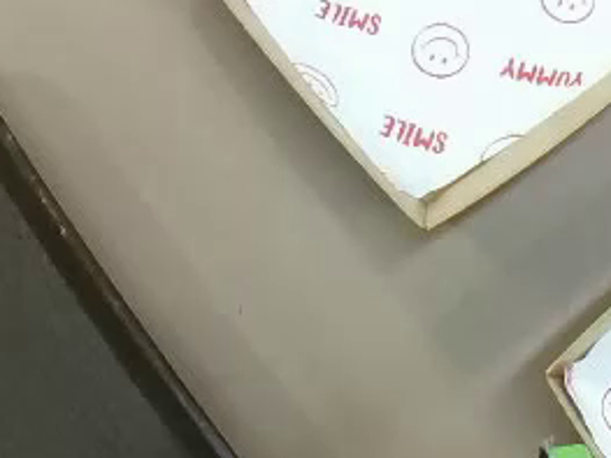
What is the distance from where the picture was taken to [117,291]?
0.771 feet

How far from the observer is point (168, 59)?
26.3cm

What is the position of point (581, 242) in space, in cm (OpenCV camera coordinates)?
(8.2, 0.4, 24.0)

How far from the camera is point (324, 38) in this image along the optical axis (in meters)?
0.257

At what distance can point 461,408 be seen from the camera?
23.7 centimetres

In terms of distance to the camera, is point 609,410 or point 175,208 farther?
point 175,208

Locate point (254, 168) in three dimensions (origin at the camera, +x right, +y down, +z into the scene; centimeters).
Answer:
(-1.6, -1.8, 25.5)

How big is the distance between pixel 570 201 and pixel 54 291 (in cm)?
16.0

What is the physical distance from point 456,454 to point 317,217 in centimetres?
8.1

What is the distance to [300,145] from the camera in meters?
0.254

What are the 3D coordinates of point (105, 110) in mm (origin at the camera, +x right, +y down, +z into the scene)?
(-64, -38, 264)

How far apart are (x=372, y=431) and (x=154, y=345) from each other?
0.222 feet

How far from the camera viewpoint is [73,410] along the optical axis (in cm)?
24.7

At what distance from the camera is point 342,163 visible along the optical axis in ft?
0.826

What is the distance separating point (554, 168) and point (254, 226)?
3.61 inches

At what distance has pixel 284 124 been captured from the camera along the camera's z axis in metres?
0.256

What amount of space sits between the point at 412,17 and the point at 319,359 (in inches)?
4.25

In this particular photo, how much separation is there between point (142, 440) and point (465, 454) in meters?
0.095

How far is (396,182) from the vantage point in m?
0.239
